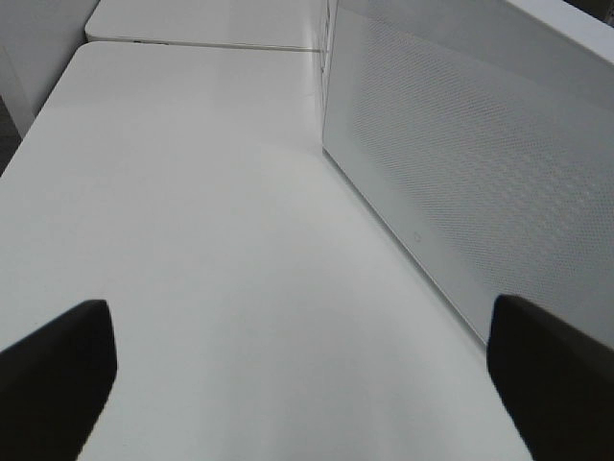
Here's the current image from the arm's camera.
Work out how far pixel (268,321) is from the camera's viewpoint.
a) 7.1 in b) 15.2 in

b) 15.2 in

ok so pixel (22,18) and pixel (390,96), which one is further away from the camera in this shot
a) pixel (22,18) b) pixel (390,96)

a) pixel (22,18)

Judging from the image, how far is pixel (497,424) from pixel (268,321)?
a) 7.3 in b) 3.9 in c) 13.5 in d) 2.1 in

a) 7.3 in

